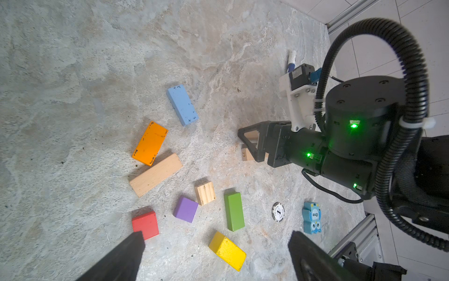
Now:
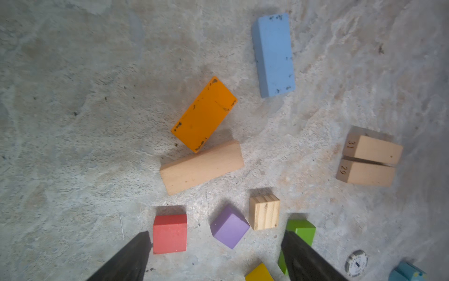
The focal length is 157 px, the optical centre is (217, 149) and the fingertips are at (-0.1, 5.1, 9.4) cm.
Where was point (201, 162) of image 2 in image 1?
[155, 170]
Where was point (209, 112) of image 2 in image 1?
[153, 140]
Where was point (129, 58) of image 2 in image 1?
[96, 122]
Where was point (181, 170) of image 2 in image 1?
[143, 178]
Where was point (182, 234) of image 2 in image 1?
[154, 226]
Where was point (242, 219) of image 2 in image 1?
[192, 201]
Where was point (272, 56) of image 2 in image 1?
[181, 104]
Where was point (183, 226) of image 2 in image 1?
[154, 220]
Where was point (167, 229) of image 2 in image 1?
[142, 226]
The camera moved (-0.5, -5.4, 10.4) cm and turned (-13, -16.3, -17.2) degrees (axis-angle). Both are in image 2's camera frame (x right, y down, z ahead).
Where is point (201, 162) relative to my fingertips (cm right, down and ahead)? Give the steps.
In image 1: (155, 170)
Lens distortion: small
Corrected for the turn = (155, 170) rotated by (13, 16.3, 17.2) degrees = (204, 123)
Parallax in y = 123 - 162 = -39 px
Pixels from centre = 123 - 149 = -26 px
Depth = (focal length × move down - pixels from centre × move ahead) / parallax = (157 × (-5.4) - (-26) × 10.4) / (-39) = (-847.8 - (-270.4)) / (-39) = -577.4 / (-39) = 14.8 cm
Right of the camera = (x - centre x) × depth / focal length = (201 - 217) × 14.8 / 157 = -1.5 cm
Down from the camera = (y - centre y) × depth / focal length = (162 - 149) × 14.8 / 157 = 1.2 cm
Offset = (right, down, depth) - fingertips = (-1.5, 1.2, 14.8) - (-0.1, 5.1, 9.4) = (-1.4, -3.9, 5.4) cm
Between the fingers? no
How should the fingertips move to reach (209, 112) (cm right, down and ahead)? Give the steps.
In image 1: (153, 140)
Lens distortion: small
Corrected for the turn = (153, 140) rotated by (13, 16.3, 17.2) degrees = (209, 93)
Parallax in y = 93 - 112 = -19 px
Pixels from centre = 93 - 149 = -56 px
Depth = (focal length × move down - pixels from centre × move ahead) / parallax = (157 × (-5.4) - (-56) × 10.4) / (-19) = (-847.8 - (-582.4)) / (-19) = -265.4 / (-19) = 14.0 cm
Right of the camera ≈ -0.7 cm
Down from the camera ≈ -3.0 cm
Offset = (right, down, depth) - fingertips = (-0.7, -3.0, 14.0) - (-0.1, 5.1, 9.4) = (-0.6, -8.1, 4.6) cm
Between the fingers? no
